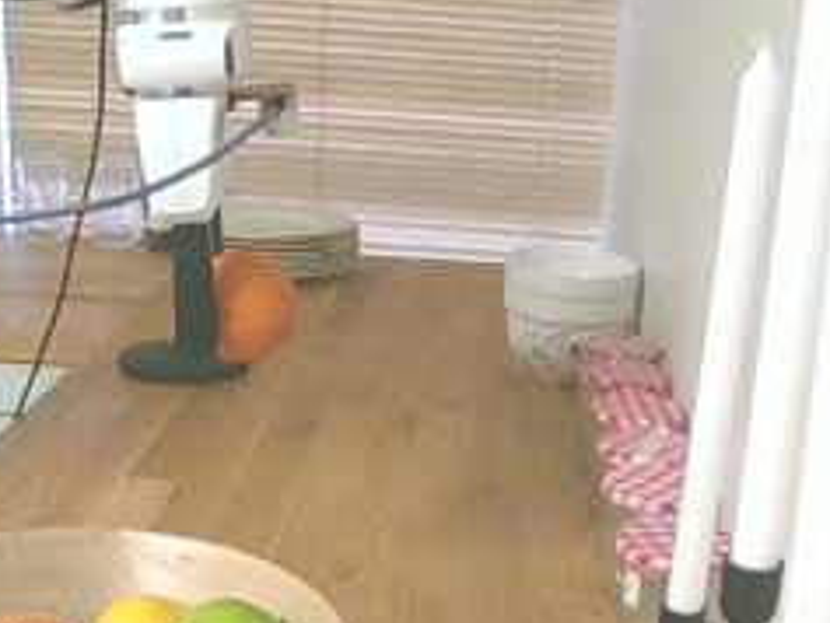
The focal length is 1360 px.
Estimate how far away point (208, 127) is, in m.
0.805
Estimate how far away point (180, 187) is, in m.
0.811
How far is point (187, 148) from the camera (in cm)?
80.6
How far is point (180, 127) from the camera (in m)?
0.805
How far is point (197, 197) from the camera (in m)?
0.813
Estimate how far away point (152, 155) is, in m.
0.807
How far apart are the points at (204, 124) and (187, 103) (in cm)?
1.7
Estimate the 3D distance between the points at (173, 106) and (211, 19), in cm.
7.4
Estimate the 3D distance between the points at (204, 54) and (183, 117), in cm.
3.9
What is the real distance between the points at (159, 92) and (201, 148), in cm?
4.4
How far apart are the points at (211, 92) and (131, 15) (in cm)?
8.4
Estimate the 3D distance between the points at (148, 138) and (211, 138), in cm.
3.7
